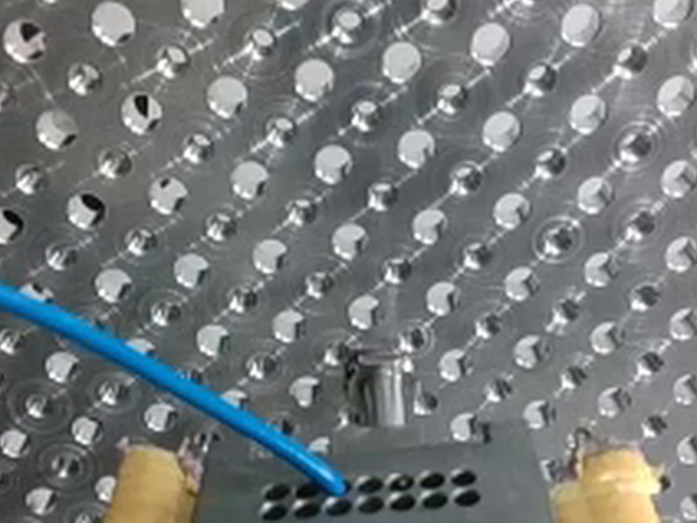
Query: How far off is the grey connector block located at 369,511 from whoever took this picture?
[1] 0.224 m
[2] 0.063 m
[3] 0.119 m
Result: [3] 0.119 m
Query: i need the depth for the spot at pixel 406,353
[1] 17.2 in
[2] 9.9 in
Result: [2] 9.9 in
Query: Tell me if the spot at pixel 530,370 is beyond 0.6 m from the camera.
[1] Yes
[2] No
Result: [2] No
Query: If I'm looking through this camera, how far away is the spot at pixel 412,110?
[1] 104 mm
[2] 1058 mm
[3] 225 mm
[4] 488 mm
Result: [3] 225 mm
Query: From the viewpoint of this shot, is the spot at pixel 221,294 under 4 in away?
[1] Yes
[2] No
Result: [2] No
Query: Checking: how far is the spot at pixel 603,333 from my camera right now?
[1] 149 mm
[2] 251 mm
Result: [2] 251 mm
